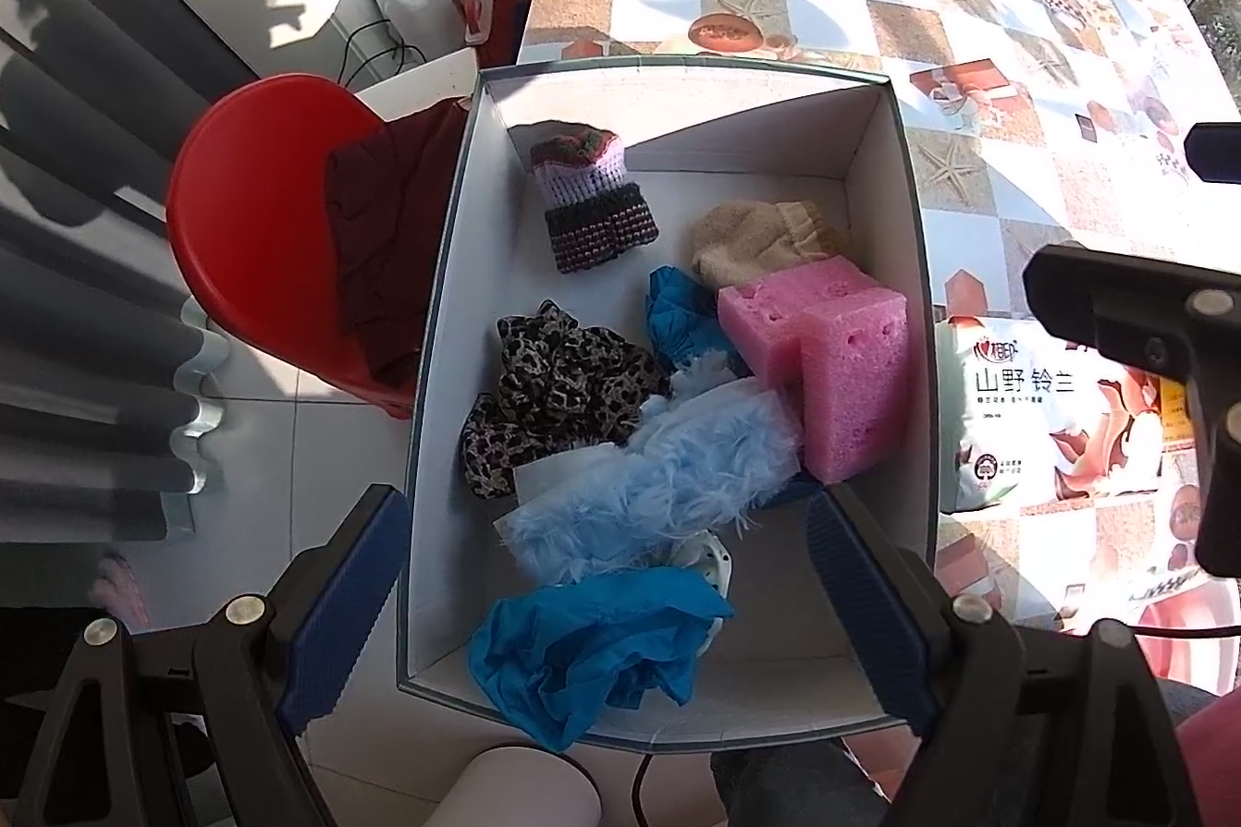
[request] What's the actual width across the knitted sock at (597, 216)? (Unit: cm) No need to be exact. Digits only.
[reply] 5
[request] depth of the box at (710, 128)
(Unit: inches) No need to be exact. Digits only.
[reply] 11
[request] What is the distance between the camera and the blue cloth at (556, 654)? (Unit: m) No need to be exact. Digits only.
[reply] 0.18
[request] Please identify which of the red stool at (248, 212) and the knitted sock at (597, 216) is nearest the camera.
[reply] knitted sock
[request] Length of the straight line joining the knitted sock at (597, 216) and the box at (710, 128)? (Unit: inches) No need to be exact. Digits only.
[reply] 3
